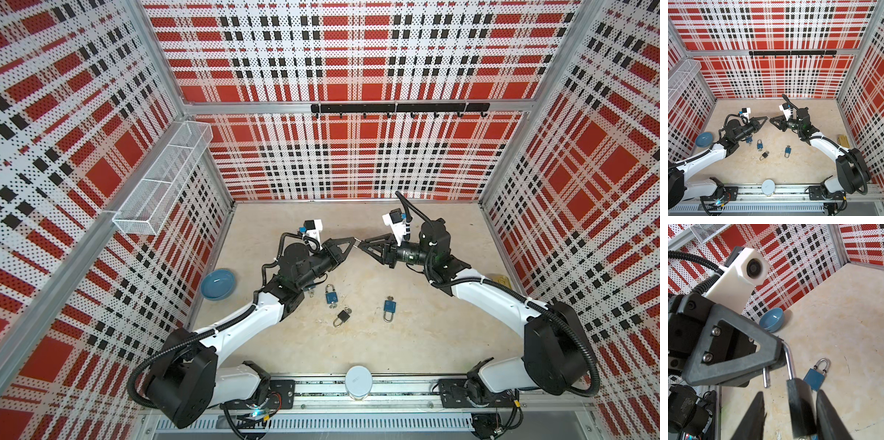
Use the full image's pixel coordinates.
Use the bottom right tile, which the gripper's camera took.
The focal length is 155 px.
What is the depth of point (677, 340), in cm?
12.9
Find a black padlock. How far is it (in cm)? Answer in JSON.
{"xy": [800, 412], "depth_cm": 8.1}
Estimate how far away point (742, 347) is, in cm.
15.7
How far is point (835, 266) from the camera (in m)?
0.795
